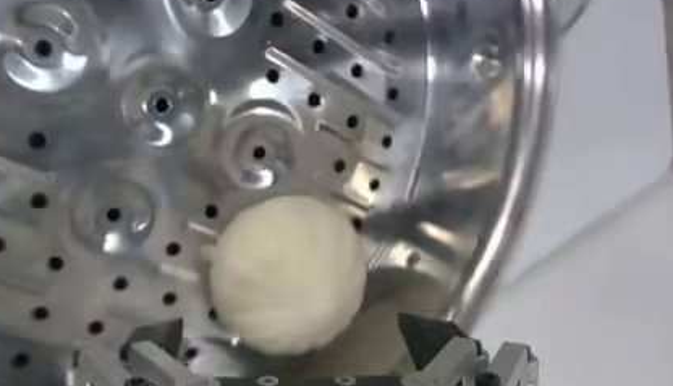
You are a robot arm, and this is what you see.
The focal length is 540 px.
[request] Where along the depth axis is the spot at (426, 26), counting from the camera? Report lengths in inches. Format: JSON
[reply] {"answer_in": 10.9}
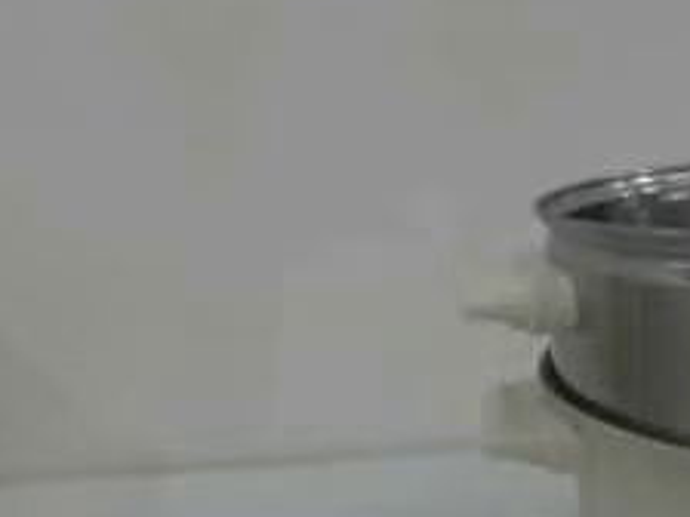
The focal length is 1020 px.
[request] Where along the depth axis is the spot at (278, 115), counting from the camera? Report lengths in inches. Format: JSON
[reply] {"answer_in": 29.5}
